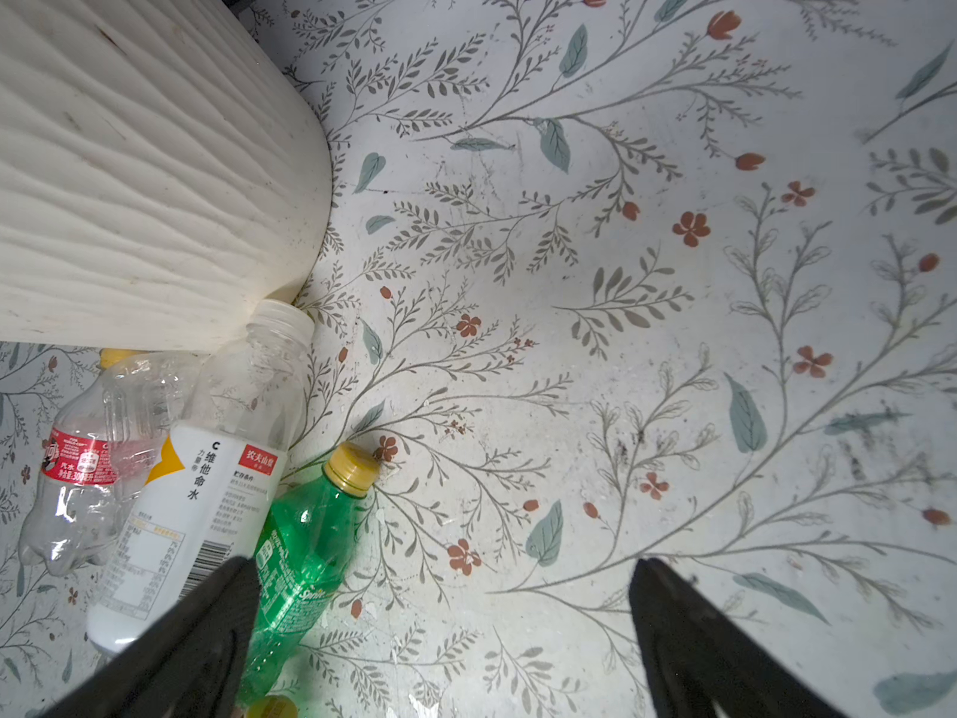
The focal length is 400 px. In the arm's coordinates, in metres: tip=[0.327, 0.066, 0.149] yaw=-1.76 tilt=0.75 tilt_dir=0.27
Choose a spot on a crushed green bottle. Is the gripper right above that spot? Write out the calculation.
Crushed green bottle: at (304, 551)
Spot straight below the gripper: (536, 495)
Error right in the picture ≈ -0.124 m
Error up in the picture ≈ -0.029 m
Picture right, in the arm's axes = (cos(yaw), sin(yaw)) = (cos(-1.76), sin(-1.76)) = (-0.188, -0.982)
Picture up, in the arm's axes = (-sin(yaw), cos(yaw)) = (0.982, -0.188)
Move = error right × picture right + error up × picture up = -0.124 × (-0.188, -0.982) + (-0.029) × (0.982, -0.188) = (-0.005, 0.127) m
Goal = tip + move = (0.327, 0.066) + (-0.005, 0.127) = (0.322, 0.193) m
Length of the move = √((-0.005)² + 0.127²) = 0.127 m
Lined up (within 0.02 m)? 0.127 ≥ 0.02, so no
